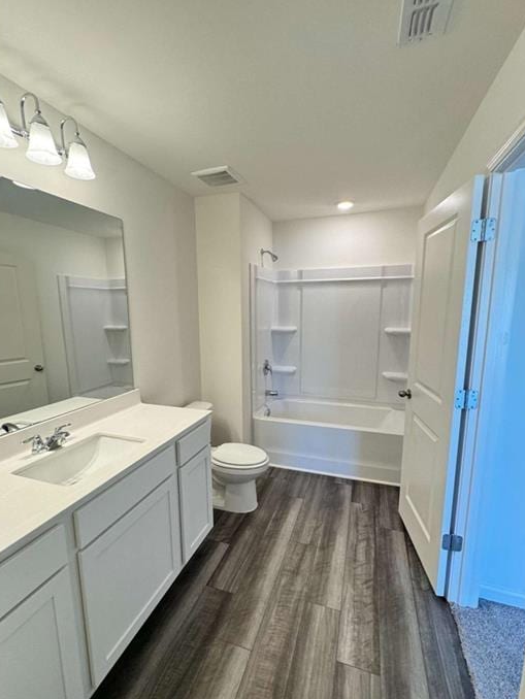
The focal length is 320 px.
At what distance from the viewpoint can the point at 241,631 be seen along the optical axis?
144 centimetres

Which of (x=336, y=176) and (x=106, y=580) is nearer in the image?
(x=106, y=580)

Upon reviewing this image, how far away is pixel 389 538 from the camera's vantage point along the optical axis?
205cm

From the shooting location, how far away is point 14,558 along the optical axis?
0.82m

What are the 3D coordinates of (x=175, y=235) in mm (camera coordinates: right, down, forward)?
(-665, -864, 2493)

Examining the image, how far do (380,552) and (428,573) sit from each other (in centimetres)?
30

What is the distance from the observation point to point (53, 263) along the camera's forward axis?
5.00 ft

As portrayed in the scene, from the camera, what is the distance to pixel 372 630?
4.75 ft

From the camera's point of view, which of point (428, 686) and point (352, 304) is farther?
point (352, 304)

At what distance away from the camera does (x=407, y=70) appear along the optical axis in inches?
53.3

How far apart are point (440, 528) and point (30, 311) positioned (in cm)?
218

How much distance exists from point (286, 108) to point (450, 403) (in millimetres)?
1590

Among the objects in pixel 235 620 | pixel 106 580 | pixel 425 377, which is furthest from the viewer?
pixel 425 377

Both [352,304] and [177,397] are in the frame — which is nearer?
[177,397]

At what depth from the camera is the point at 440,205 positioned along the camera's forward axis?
5.86 ft

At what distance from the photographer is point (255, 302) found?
300 centimetres

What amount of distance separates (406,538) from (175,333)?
84.2 inches

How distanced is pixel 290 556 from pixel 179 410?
1095 mm

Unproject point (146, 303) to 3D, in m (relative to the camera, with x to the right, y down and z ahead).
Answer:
(-0.78, -0.30, 2.16)

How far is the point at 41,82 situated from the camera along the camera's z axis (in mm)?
1375

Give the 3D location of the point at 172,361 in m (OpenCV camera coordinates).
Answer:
(-0.69, 0.10, 2.47)

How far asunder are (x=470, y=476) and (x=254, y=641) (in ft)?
4.05

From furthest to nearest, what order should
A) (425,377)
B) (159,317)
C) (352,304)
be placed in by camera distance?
(352,304) → (159,317) → (425,377)
